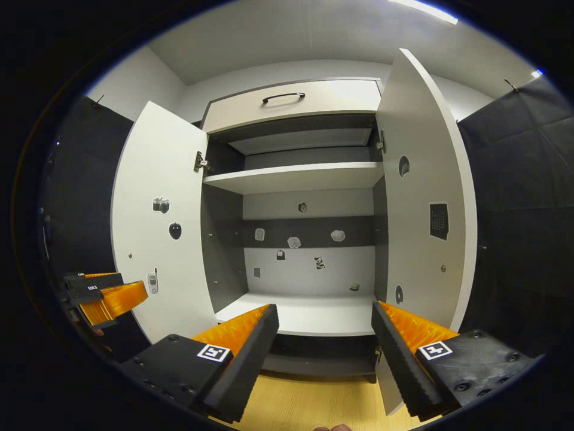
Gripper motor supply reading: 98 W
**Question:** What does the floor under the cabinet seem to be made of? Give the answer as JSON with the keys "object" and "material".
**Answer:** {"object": "floor", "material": "wood or wood-look laminate"}

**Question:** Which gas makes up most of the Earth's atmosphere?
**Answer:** Nitrogen

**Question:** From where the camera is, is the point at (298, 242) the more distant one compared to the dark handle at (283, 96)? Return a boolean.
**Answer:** true

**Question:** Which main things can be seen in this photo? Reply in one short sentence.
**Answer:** An open white cabinet with shelves and stickers, black and orange gripper parts, dark wall coverings, and a ceiling light are in view.

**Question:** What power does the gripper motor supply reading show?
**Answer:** 98 W

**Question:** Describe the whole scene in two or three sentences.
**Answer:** A wide-angle camera looks at a white cabinet whose two doors stand open, showing mostly empty shelves and small stickers on the inside surfaces. Black and orange gripper fingers with square printed markers reach in from the bottom of the view. Dark coverings hang on both sides, under a pale ceiling with a bright light.

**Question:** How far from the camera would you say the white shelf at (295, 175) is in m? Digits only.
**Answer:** 0.538

